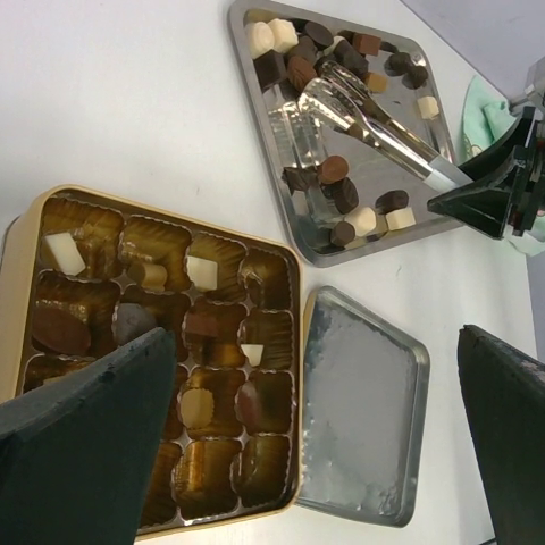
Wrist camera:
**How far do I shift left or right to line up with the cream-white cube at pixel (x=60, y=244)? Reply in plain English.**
About 14.1 cm left.

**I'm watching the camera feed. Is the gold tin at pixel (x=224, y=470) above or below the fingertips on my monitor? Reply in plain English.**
In the picture, the gold tin at pixel (x=224, y=470) is below the fingertips.

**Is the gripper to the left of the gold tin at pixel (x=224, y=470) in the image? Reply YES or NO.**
NO.

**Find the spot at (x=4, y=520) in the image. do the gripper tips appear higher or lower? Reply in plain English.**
The gripper tips are higher in the image.

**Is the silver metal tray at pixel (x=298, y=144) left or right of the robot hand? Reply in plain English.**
From what I can see, left.

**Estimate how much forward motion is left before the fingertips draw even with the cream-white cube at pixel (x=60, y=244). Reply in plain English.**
That'd be 10.4 cm.

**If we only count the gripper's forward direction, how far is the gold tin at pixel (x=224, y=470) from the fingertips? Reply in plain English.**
Looks like 1.9 cm.

